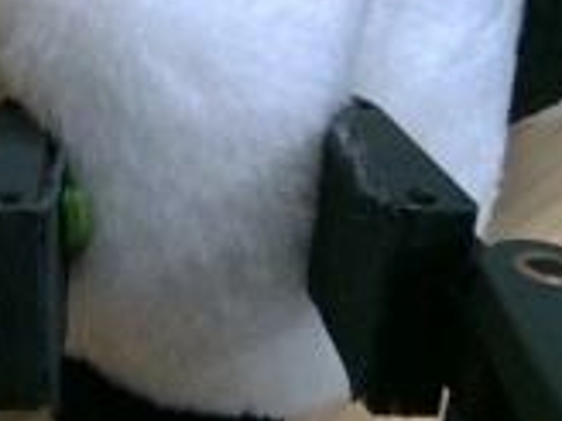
Prompt: Of the two, pixel <409, 395> and pixel <522, 77>, which one is farther back?
Response: It would be pixel <522, 77>.

Prompt: How far off is pixel <320, 49> from whoever took this picture? Roughly is fine.
Response: It's roughly 9 cm from the lens.

Prompt: What's the distance from my viewpoint to pixel <193, 337>? Roughly is fine.
Response: 10 cm from the camera.

Prompt: Say whether pixel <193, 340> sits closer to the lens than pixel <491, 278> does. Answer yes or no.
Response: no

Prompt: What distance is pixel <286, 374> from the camera at? Roughly is fine.
Response: The camera is 10 cm from pixel <286, 374>.

